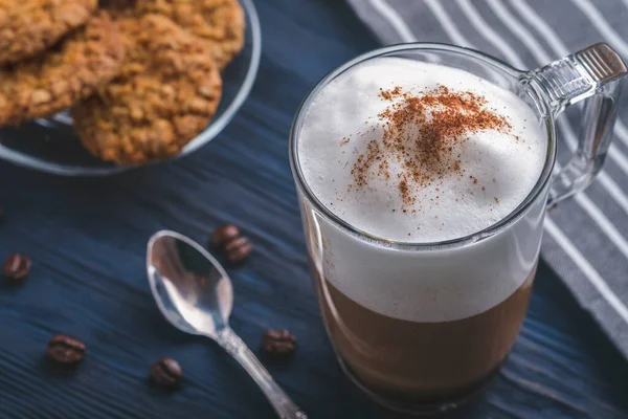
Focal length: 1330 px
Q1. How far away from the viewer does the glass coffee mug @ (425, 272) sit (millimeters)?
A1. 391

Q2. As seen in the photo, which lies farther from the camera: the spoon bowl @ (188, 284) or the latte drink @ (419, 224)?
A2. spoon bowl

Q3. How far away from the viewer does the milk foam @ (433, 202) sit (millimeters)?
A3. 382

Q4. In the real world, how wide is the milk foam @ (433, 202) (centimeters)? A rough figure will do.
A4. 8

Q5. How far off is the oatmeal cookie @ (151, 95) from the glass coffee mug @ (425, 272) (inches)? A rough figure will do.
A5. 6

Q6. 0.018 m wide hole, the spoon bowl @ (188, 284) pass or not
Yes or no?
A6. No.

